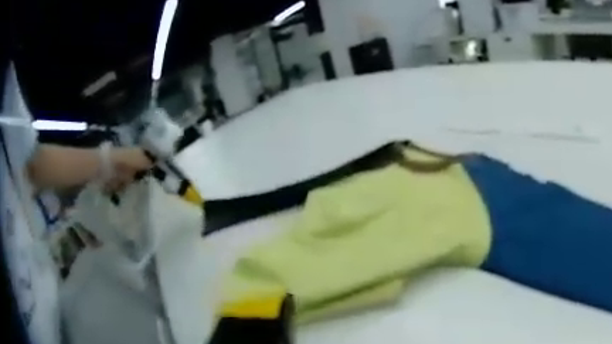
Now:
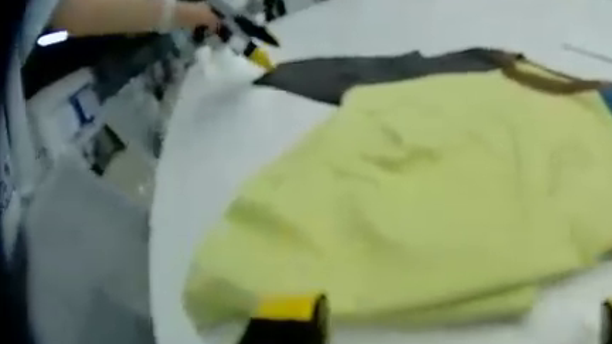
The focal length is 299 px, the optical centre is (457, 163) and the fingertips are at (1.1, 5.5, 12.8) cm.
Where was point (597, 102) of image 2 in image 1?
[459, 171]
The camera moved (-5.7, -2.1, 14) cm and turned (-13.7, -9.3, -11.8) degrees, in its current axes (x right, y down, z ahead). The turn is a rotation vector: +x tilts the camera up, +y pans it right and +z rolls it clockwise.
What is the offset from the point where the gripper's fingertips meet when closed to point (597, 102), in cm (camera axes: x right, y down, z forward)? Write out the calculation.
In image 1: (459, 171)
Lens distortion: too large to triangulate
Estimated depth ≈ 25.8 cm
Right of the camera ≈ 13.2 cm
Down from the camera ≈ -5.8 cm
Offset = (right, down, depth) - fingertips = (13.2, -5.8, 25.8) - (1.1, 5.5, 12.8) = (12.1, -11.3, 13.0) cm
If I closed now, would that point be between the fingertips? no
